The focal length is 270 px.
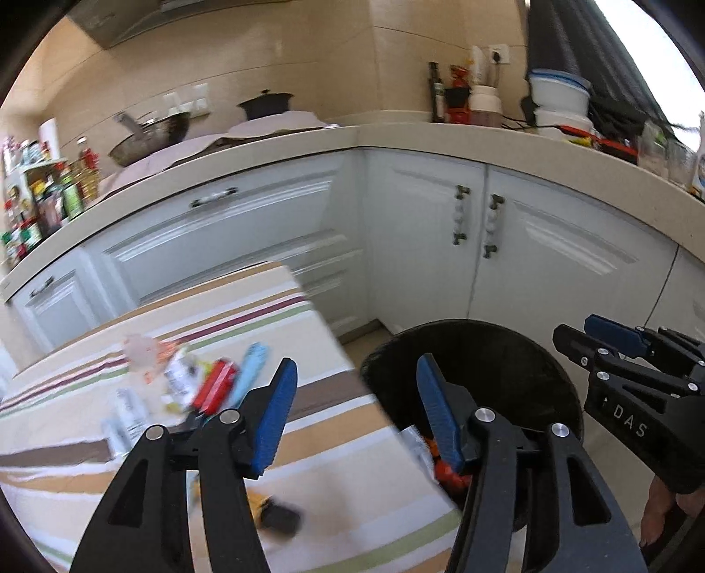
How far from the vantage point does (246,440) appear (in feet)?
0.226

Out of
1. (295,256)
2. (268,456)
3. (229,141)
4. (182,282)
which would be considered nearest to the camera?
(268,456)

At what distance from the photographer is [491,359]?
0.342 m

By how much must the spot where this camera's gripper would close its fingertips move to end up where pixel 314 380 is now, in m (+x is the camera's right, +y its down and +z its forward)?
(-0.033, 0.033, 0.080)

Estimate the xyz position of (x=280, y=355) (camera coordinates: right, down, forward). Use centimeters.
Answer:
(-6.9, 5.4, 23.6)

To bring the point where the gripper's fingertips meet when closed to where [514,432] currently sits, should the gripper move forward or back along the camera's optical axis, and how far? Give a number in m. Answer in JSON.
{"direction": "back", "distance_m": 0.066}

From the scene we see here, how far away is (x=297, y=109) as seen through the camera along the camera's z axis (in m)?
0.968

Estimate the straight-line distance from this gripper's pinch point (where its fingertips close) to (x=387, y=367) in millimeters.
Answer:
205

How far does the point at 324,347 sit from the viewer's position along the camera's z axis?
0.788 ft

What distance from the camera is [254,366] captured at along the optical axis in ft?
0.699

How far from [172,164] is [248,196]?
0.218 metres

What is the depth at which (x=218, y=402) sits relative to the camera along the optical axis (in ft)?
0.594

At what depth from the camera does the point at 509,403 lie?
325 millimetres

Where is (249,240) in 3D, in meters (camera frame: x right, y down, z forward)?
(-0.273, -0.141, 0.648)

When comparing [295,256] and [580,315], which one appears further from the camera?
[295,256]

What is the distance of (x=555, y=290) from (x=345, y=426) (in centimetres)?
38.2

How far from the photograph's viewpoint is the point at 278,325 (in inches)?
10.69

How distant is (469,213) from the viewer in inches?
18.00

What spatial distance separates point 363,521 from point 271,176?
0.668 metres

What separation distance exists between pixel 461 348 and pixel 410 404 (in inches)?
4.42

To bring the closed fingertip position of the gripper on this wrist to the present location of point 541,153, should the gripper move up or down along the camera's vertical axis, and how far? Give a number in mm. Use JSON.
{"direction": "up", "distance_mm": 224}

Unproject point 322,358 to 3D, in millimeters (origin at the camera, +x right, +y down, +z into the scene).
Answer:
(-29, 54, 229)

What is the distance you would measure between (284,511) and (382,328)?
98.2 centimetres

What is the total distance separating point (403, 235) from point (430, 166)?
21.3 cm

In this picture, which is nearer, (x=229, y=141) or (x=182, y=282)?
(x=229, y=141)

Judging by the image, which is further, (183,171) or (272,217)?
(272,217)

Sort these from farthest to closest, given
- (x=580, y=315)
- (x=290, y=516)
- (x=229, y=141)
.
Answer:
(x=229, y=141) > (x=580, y=315) > (x=290, y=516)
